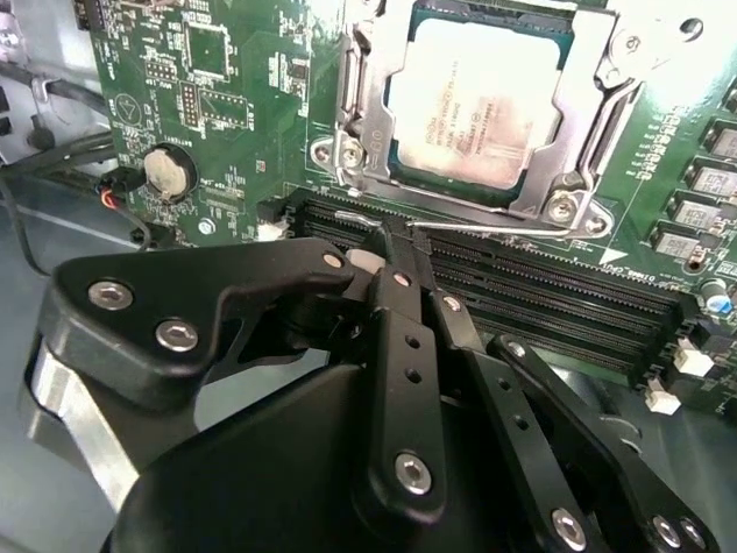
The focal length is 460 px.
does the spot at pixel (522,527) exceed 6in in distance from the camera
no
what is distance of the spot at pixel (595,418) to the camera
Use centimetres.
10cm
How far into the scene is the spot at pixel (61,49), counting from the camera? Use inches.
8in
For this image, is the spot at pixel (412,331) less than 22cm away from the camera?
yes
